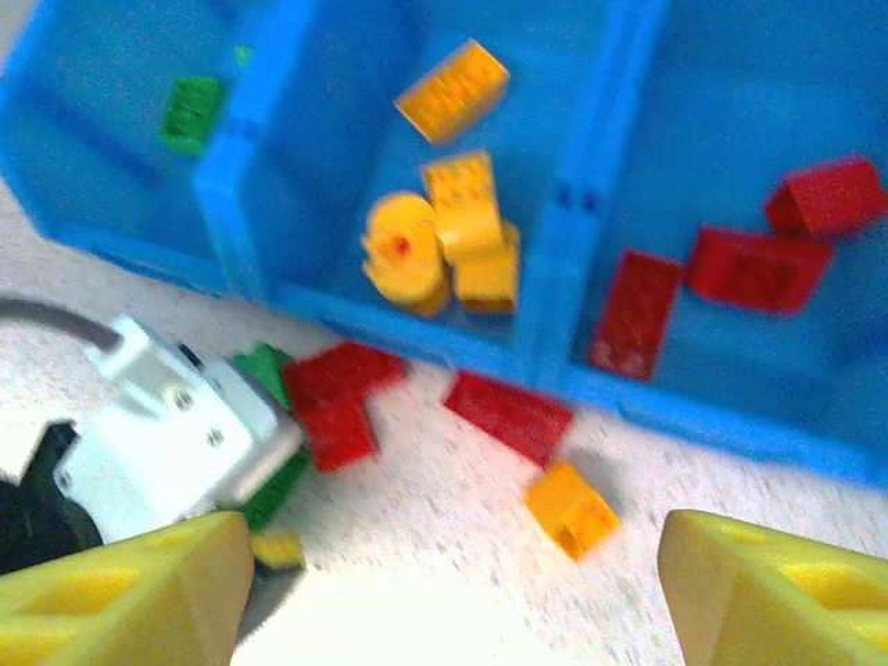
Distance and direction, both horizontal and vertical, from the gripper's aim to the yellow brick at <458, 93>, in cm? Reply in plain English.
You point straight at the yellow brick at <458, 93> after moving 0.5 centimetres right and 6.0 centimetres up.
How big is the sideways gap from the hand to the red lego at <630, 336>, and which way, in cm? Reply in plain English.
I need to move sideways to line up with the red lego at <630, 336>, and the move is 9.1 centimetres right.
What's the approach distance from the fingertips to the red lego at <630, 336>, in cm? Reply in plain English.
Looking down the gripper's axis, the fingertips are behind the red lego at <630, 336> by 17.8 centimetres.
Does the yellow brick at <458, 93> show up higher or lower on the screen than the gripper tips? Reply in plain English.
The yellow brick at <458, 93> is higher in the frame.
